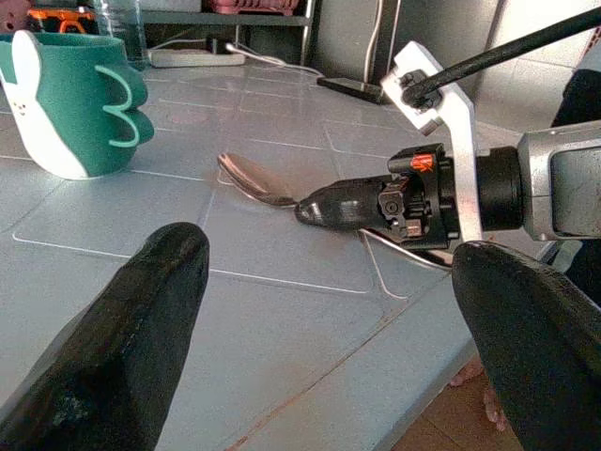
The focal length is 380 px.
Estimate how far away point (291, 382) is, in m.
0.158
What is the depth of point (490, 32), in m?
0.808
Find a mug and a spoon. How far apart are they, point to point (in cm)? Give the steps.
Mug: pixel (70, 102), depth ≈ 24.9 cm
Spoon: pixel (259, 183), depth ≈ 27.9 cm
Gap in the image plane ≈ 13.1 cm
Depth gap = 27.9 − 24.9 = 3.0 cm
Straight-line distance = √(gap in the image plane² + depth gap²) = √(13.1² + 3.0²) = 13.4 cm
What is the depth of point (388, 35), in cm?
83.6
